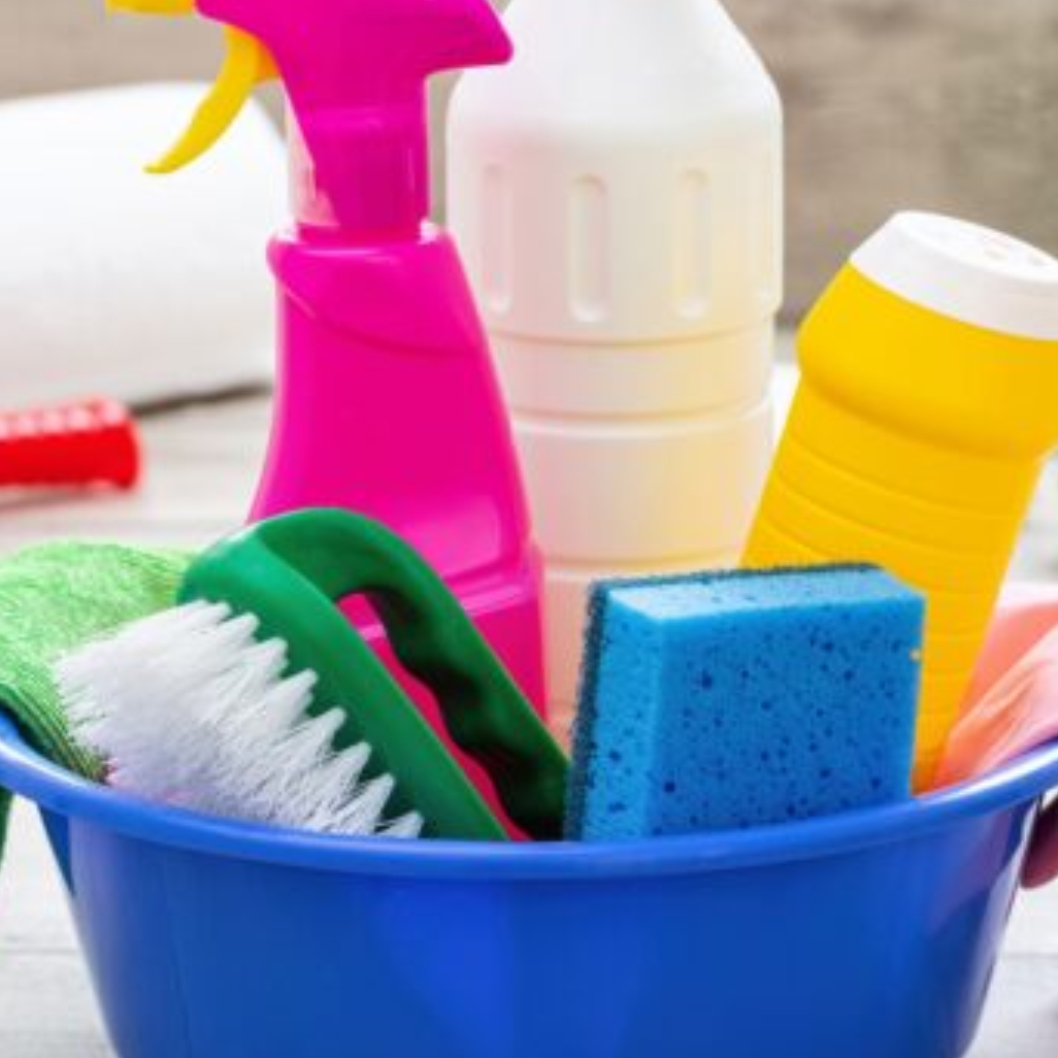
Tell me if the yellow bottle at [926, 428] would slide into a 0.1m opening without touching the sides.
Answer:
Yep
depth of the pink spray bottle at [363, 245]
Answer:
1.29m
